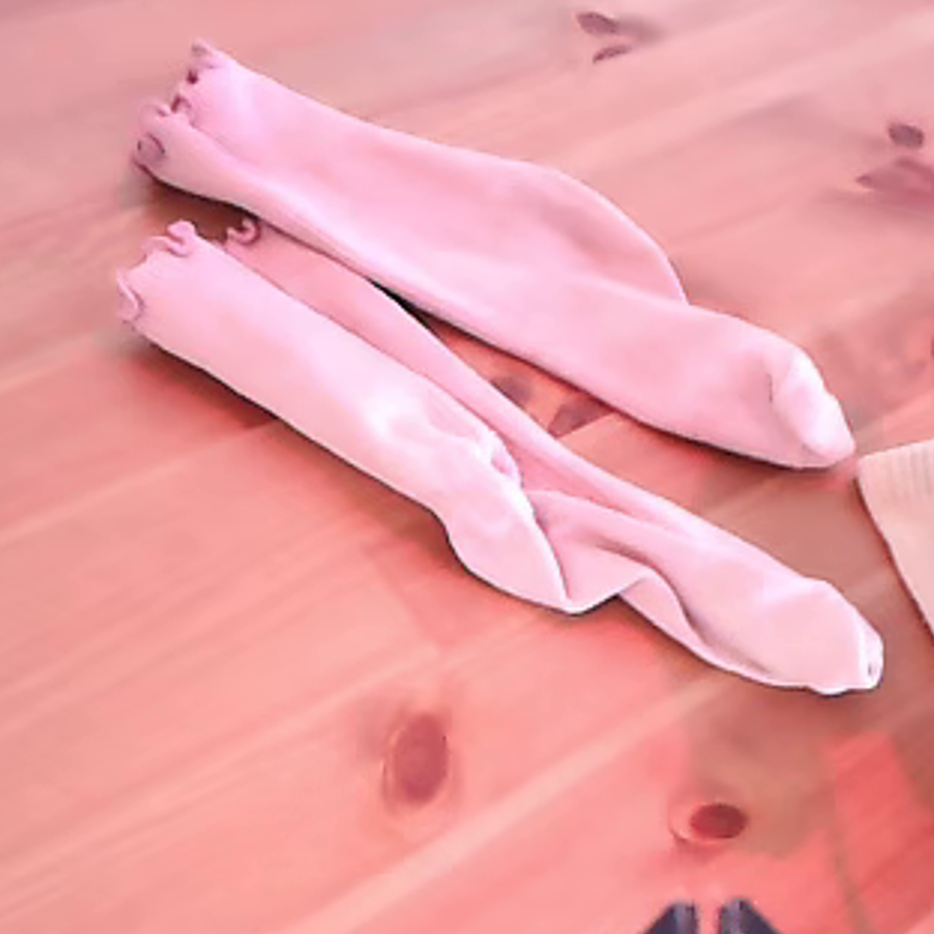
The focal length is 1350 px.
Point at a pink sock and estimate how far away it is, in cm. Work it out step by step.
Position in the image: (546, 528)
Endpoints: (147, 247), (825, 693)
Apparent size = √((825 − 147)² + (693 − 247)²) = 812 px
Real size ≈ 23.7 cm
Depth = focal length × real size / apparent size = 1350 × 23.7 / 812 = 39.4 cm
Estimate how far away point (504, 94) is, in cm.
50.2
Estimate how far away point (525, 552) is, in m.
0.388
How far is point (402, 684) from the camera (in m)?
0.377
